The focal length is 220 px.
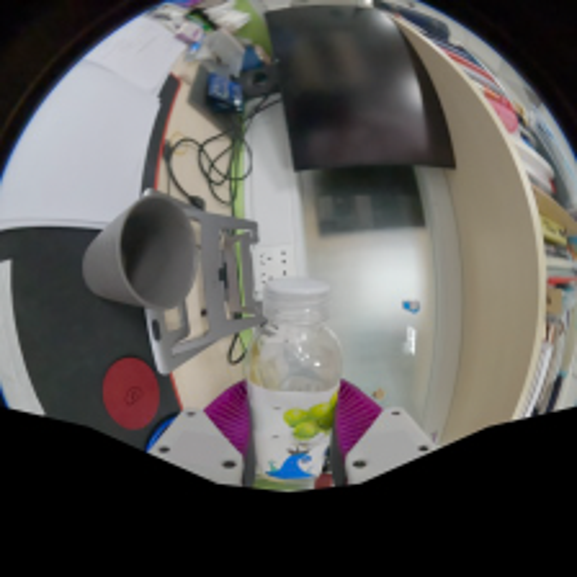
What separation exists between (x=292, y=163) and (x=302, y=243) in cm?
15.9

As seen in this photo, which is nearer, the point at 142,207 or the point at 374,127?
the point at 142,207

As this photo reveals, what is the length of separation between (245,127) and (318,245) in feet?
1.145

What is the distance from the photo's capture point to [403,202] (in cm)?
39.6

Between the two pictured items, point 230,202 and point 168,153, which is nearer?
point 168,153

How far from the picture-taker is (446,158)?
290 mm

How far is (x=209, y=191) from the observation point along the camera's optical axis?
0.377 m

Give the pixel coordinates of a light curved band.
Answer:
(503,207)

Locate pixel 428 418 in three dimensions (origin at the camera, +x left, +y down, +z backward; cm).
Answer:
(-32.9, 31.1, -38.3)

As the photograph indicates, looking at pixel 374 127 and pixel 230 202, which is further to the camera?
pixel 230 202

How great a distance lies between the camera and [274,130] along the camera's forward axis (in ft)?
1.401

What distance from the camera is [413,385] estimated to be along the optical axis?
410mm

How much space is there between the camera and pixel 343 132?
333 millimetres

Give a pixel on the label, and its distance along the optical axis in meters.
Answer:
[294,428], 0.097 meters

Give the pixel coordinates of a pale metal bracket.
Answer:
(227,279)

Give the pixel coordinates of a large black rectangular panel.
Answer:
(349,78)

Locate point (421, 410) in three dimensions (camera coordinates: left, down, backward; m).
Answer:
(-0.312, 0.294, -0.404)

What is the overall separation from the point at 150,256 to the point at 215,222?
14.9 centimetres

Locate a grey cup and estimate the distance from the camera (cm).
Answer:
[140, 251], 18.9 cm

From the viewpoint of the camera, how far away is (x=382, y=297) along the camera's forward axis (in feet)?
1.390

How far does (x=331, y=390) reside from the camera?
9.7 centimetres

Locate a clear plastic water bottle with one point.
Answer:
[297, 387]

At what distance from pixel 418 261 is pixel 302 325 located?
397mm
